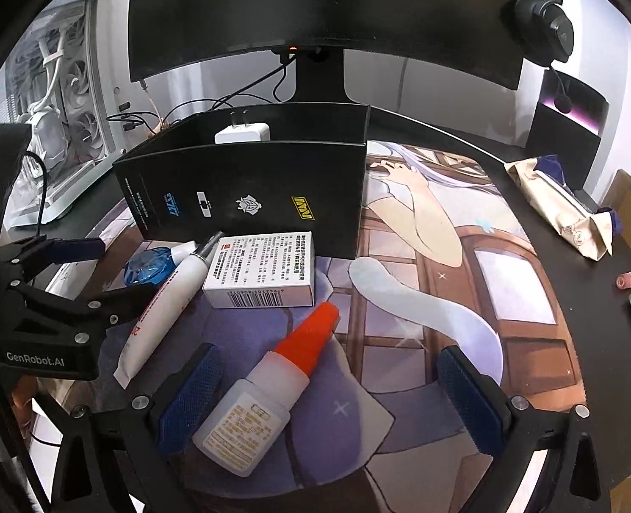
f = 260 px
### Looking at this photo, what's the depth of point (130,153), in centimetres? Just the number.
15.0

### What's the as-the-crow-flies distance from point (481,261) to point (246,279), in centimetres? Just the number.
15.4

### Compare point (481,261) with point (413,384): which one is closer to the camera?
point (413,384)

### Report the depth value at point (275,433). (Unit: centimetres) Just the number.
7.8

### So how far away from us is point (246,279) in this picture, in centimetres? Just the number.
12.5

